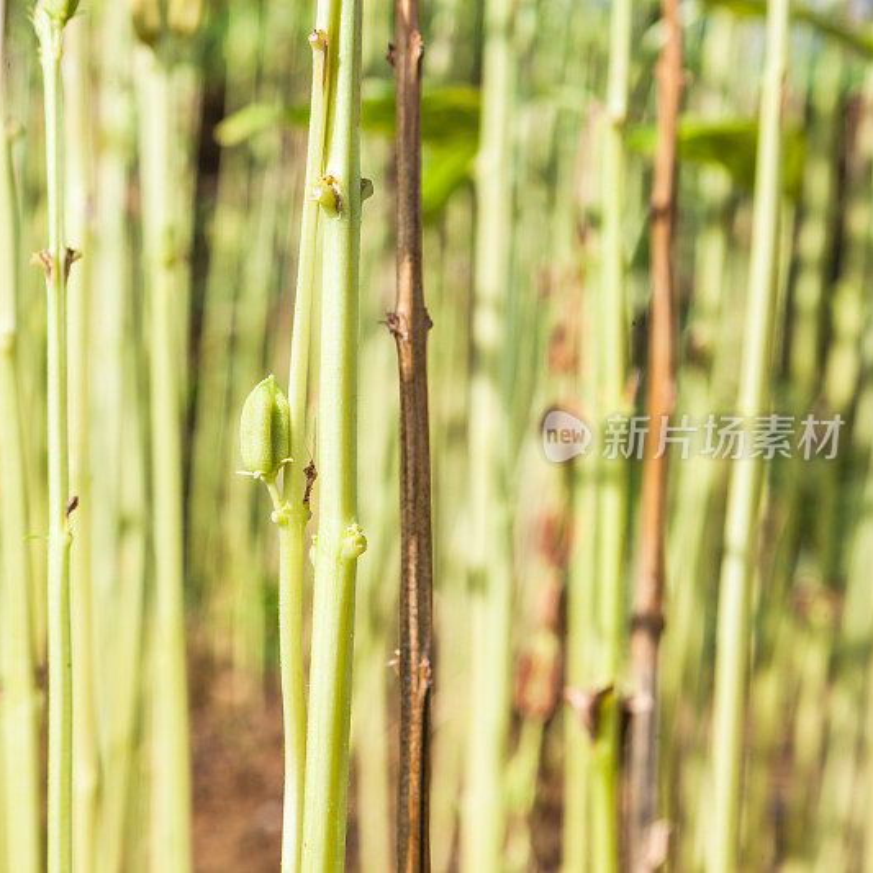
[request] open gripper how much for the green seed pod? [millimetres] Digits only.
[reply] 11
[request] What's the overall length of the green seed pod? [millimetres] Digits only.
[reply] 23
[request] If I'm looking through this camera, how far away is the green seed pod? [millimetres] Digits only.
[reply] 377
